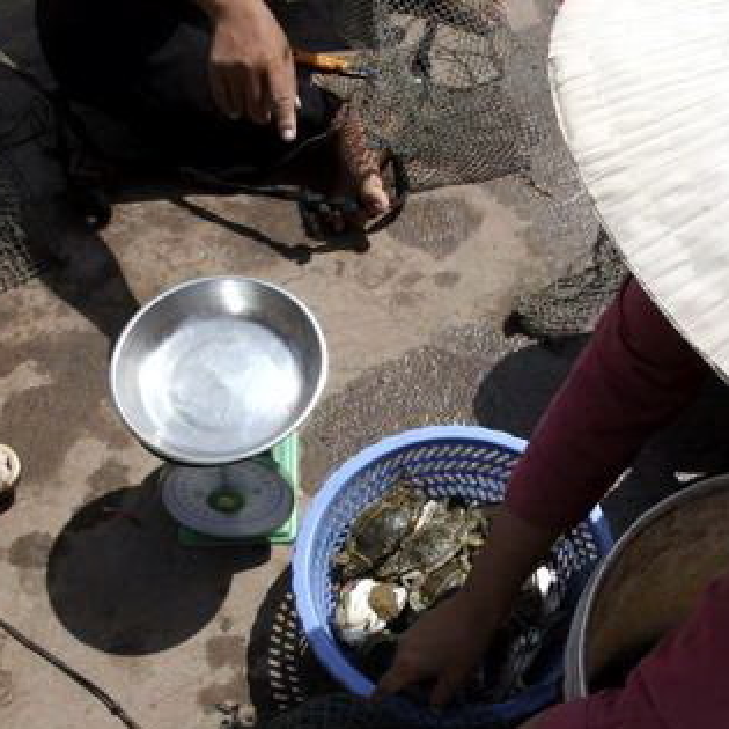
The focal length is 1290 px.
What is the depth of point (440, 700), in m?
1.282
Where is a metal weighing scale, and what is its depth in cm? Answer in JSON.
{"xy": [223, 403], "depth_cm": 147.2}
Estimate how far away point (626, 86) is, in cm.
81.6
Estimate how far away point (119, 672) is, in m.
1.508
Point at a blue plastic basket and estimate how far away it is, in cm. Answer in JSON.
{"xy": [438, 477], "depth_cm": 155.3}
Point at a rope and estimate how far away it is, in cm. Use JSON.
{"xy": [63, 669], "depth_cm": 150.4}
